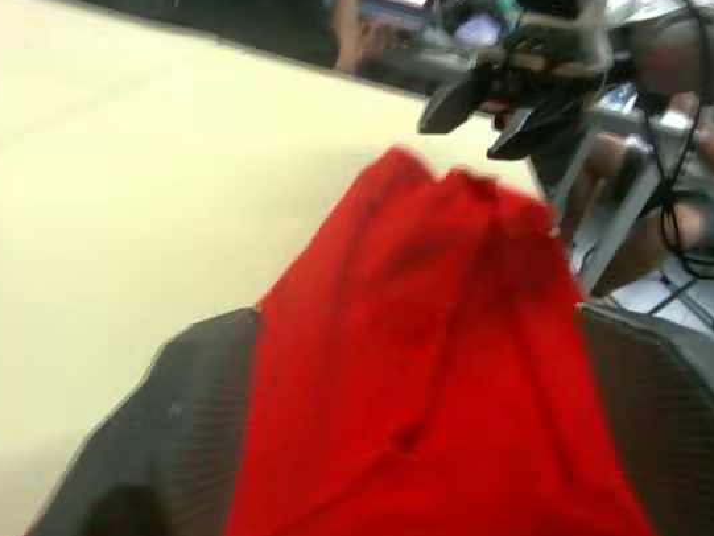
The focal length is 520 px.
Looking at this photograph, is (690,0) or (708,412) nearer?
(708,412)

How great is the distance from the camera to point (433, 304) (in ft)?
0.856

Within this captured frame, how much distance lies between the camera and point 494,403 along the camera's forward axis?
215mm

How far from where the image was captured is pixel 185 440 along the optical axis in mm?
61

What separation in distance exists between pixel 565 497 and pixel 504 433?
0.032 m

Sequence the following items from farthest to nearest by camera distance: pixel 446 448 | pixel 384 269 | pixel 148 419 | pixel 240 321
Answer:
pixel 384 269
pixel 446 448
pixel 240 321
pixel 148 419

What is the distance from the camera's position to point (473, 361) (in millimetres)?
237

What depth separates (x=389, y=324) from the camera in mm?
242

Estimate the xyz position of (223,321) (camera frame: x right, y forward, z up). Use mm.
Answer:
(-22, 86, -9)

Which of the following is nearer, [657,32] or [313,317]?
[313,317]

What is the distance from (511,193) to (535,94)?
0.078 metres

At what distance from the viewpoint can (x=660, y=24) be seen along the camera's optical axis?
332 millimetres

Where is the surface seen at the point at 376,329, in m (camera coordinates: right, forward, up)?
(0.009, 0.236, -0.028)

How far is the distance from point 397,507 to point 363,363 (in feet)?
0.216

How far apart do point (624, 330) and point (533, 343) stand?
0.178 meters

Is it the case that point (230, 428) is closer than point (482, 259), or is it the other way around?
point (230, 428)

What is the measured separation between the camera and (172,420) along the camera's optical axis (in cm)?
6.1

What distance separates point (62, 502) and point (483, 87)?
35.1 centimetres

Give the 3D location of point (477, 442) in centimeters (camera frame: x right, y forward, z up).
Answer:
(4.6, 19.4, -6.6)

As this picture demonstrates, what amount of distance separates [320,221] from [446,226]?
8.4cm

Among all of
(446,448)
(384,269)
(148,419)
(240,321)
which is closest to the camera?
(148,419)

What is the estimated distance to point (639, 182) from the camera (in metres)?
1.020

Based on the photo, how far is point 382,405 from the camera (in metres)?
0.198
